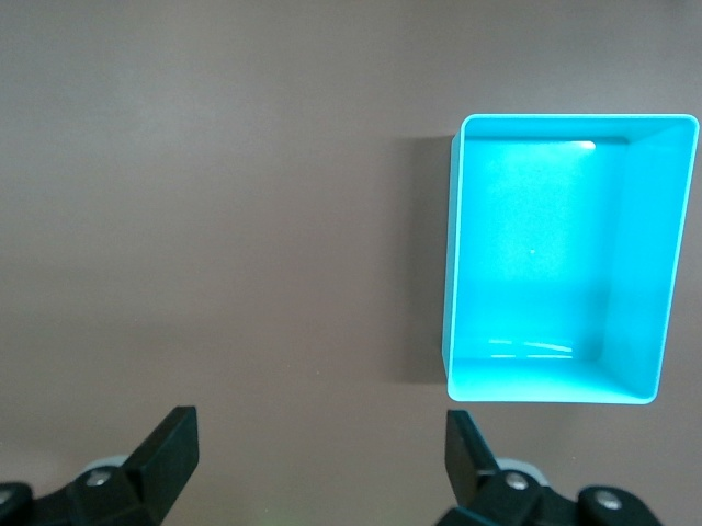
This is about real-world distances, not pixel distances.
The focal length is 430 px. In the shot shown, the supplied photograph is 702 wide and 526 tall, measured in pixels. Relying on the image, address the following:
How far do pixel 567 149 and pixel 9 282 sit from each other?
0.773 meters

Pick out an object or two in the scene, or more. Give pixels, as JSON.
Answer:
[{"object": "bin", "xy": [461, 252]}]

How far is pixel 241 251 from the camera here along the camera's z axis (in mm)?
570

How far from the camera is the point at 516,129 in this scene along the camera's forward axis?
0.490 metres

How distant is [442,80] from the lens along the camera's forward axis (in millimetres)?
522

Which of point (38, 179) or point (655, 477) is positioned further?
point (655, 477)

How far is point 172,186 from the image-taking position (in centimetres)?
55.7

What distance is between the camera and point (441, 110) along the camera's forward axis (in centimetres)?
52.8

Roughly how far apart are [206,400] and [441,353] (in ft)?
1.128

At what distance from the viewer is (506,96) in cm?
52.3

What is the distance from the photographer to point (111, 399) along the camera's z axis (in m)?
0.618

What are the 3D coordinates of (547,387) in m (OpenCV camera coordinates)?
(0.238, 0.150, 0.517)

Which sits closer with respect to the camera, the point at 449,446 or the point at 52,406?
the point at 449,446

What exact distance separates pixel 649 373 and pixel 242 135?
0.567 metres

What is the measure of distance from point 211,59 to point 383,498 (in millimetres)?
656

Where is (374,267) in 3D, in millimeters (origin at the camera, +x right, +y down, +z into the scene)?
(28, 4, 569)

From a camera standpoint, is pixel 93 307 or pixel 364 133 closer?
pixel 364 133

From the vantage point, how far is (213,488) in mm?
641
